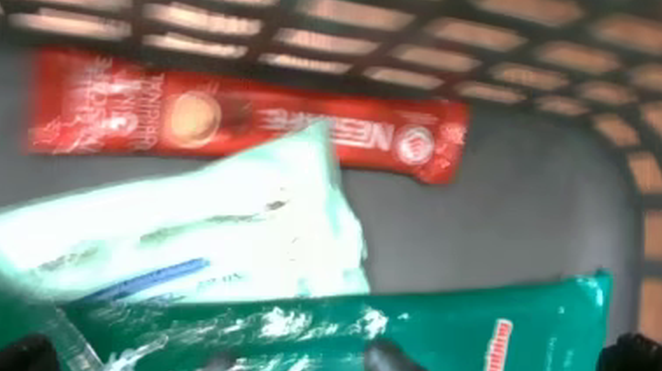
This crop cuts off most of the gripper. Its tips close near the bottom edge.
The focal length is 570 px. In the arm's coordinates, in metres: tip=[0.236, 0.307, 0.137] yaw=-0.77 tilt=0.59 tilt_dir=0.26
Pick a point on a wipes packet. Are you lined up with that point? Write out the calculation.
Wipes packet: pixel (237, 231)
Spot straight below the gripper: (231, 272)
Offset right in the image: about 0.002 m
Offset up in the image: about 0.014 m
Image right, in the arm's axes = (cos(yaw), sin(yaw)) = (cos(-0.77), sin(-0.77)) = (0.718, -0.696)
Image up, in the arm's axes = (-sin(yaw), cos(yaw)) = (0.696, 0.718)
Move = offset right * image right + offset up * image up = 0.002 * (0.718, -0.696) + 0.014 * (0.696, 0.718) = (0.011, 0.009) m
Target = tip + move = (0.236, 0.307) + (0.011, 0.009) = (0.247, 0.316) m
Distance to move = sqrt(0.011^2 + 0.009^2) = 0.014 m
Lined up (within 0.02 m)? 0.014 < 0.02, so yes
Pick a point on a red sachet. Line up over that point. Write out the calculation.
Red sachet: pixel (116, 107)
Spot straight below the gripper: (231, 272)
Offset right in the image: about -0.039 m
Offset up in the image: about 0.055 m
Image right, in the arm's axes = (cos(yaw), sin(yaw)) = (cos(-0.77), sin(-0.77)) = (0.718, -0.696)
Image up, in the arm's axes = (-sin(yaw), cos(yaw)) = (0.696, 0.718)
Move = offset right * image right + offset up * image up = -0.039 * (0.718, -0.696) + 0.055 * (0.696, 0.718) = (0.010, 0.067) m
Target = tip + move = (0.236, 0.307) + (0.010, 0.067) = (0.246, 0.374) m
Distance to move = sqrt(0.010^2 + 0.067^2) = 0.068 m
Lined up before moving (within 0.02 m)? 0.068 >= 0.02, so no
